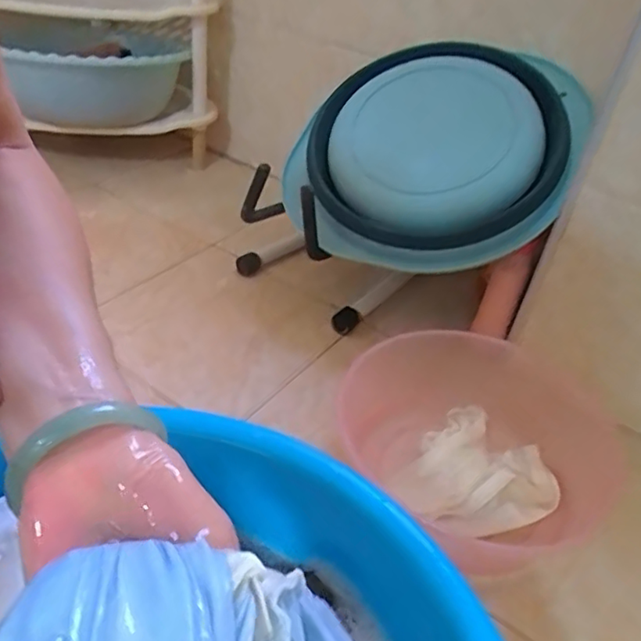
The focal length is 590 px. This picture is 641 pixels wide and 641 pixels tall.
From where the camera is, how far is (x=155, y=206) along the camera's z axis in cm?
104.5

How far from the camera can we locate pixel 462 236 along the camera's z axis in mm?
739

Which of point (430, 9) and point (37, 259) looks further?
point (430, 9)

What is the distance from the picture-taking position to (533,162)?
73.5 cm

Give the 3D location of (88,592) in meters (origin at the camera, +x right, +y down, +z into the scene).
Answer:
(-0.073, 0.086, 0.186)

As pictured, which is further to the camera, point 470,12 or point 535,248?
point 470,12

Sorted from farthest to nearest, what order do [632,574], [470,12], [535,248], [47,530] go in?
[470,12] → [535,248] → [632,574] → [47,530]

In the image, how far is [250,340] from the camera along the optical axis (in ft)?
2.522

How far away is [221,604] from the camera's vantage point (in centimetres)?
18.2

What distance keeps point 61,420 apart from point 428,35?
935mm

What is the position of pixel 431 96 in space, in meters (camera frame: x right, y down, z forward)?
(0.156, -0.314, 0.828)

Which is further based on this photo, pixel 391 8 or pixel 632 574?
pixel 391 8

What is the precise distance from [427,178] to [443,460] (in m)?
0.376

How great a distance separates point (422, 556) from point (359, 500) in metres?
0.058

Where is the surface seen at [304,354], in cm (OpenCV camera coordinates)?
(-2.1, 4.4, 75.8)

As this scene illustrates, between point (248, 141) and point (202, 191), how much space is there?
17.4cm

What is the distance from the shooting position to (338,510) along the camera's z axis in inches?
17.09

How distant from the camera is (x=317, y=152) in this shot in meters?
0.805

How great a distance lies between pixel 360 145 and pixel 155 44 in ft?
2.155

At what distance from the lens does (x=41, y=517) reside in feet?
0.751

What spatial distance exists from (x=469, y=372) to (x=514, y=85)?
1.250 ft

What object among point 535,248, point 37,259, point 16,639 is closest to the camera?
point 16,639

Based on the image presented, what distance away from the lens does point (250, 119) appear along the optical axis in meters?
1.198
